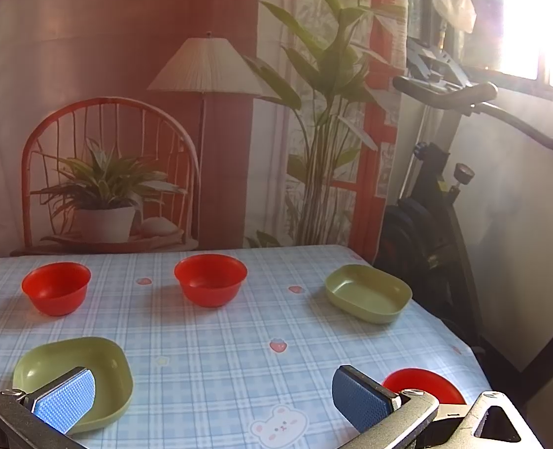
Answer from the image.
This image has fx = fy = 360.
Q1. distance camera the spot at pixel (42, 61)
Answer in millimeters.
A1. 612 mm

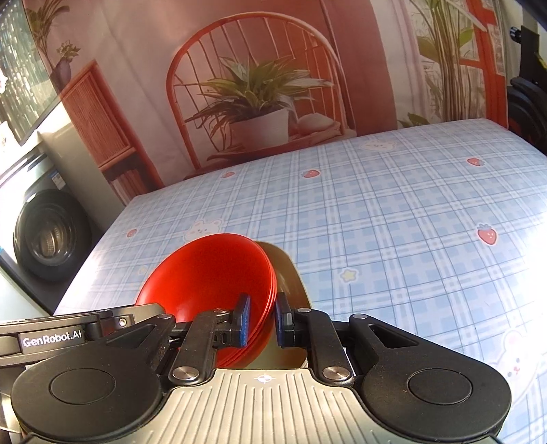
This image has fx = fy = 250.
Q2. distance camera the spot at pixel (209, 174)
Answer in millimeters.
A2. 558 mm

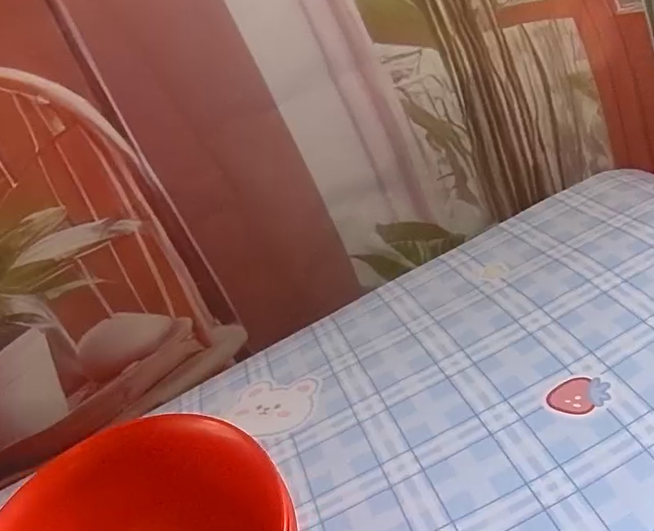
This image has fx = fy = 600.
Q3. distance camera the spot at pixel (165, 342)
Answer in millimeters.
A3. 521 mm

